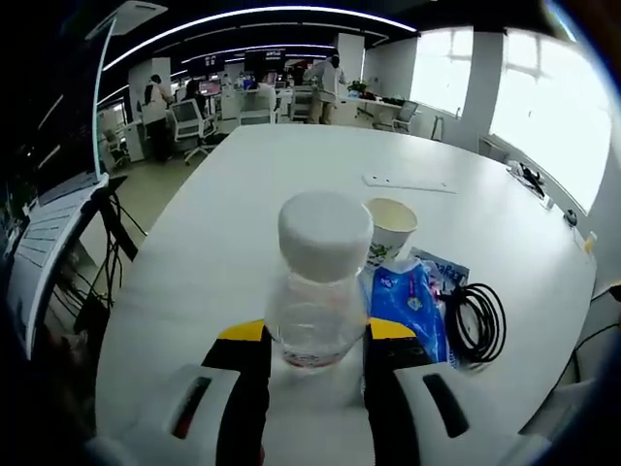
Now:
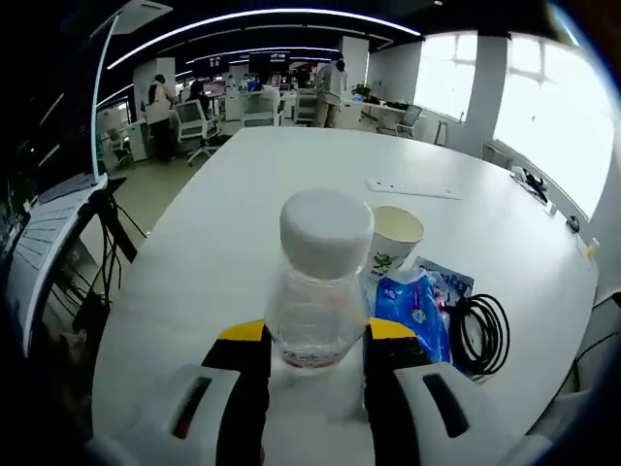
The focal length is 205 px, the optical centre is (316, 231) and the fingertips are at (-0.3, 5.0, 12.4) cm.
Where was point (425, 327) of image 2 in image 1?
[421, 314]
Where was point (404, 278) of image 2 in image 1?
[399, 267]
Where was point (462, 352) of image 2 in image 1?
[458, 340]
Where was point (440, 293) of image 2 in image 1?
[435, 282]
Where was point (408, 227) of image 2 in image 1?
[403, 218]
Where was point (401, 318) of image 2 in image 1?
[397, 306]
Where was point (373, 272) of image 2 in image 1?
[368, 262]
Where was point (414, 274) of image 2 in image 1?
[409, 263]
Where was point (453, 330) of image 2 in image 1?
[449, 318]
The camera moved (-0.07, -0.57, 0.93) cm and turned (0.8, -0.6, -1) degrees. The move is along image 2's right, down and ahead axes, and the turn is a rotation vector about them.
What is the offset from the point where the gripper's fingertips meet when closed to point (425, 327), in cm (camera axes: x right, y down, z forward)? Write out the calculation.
In image 1: (421, 314)
Lens distortion: too large to triangulate
Estimated depth: about 17.2 cm
Right of the camera: about 11.2 cm
Down from the camera: about 9.9 cm
Offset = (right, down, depth) - fingertips = (11.2, 9.9, 17.2) - (-0.3, 5.0, 12.4) = (11.5, 4.9, 4.8) cm
Between the fingers? no
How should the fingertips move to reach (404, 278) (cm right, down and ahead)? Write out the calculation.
In image 1: (399, 267)
Lens distortion: small
Without the rotation = (399, 267) rotated by (-0.8, 0.6, 1) degrees = (401, 272)
Shift in y = 272 - 278 = -6 px, too small to triangulate
Estimated depth: about 22.6 cm
Right of the camera: about 10.5 cm
Down from the camera: about 5.7 cm
Offset = (right, down, depth) - fingertips = (10.5, 5.7, 22.6) - (-0.3, 5.0, 12.4) = (10.8, 0.7, 10.2) cm
Between the fingers? no
